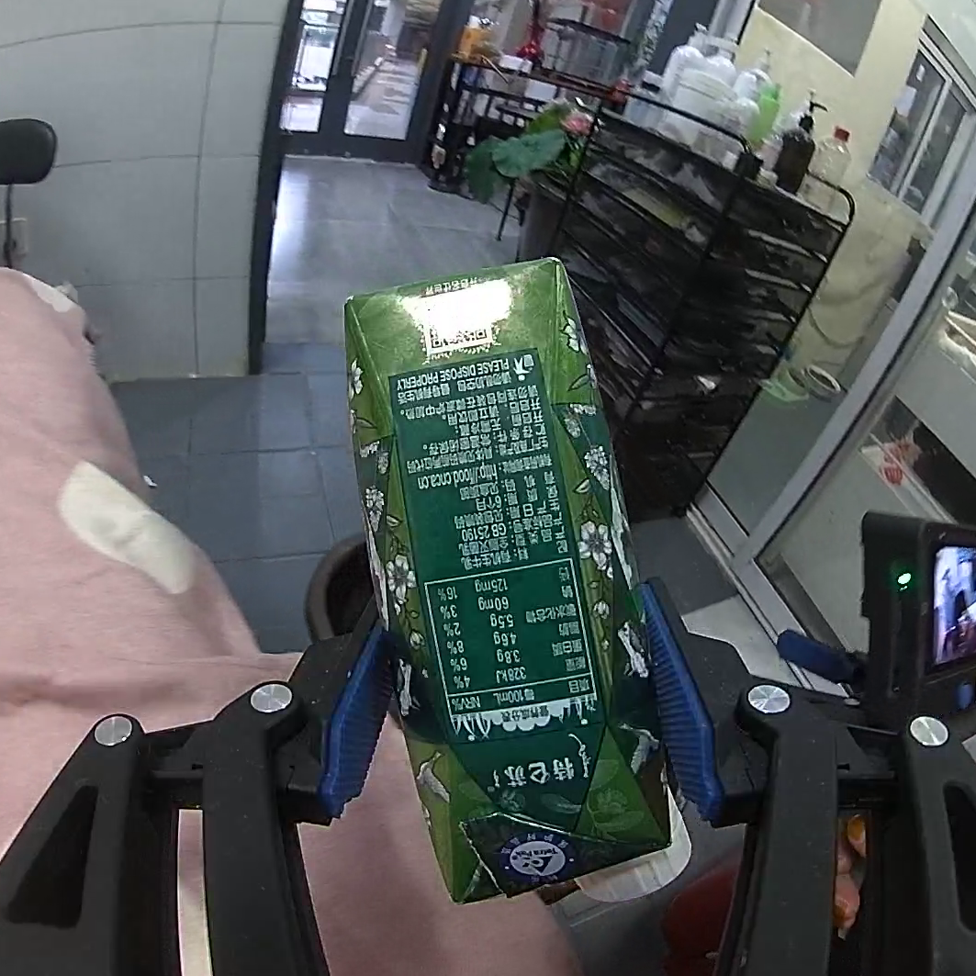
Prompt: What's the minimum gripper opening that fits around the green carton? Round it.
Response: 5 cm.

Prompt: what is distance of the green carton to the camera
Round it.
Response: 11 cm.

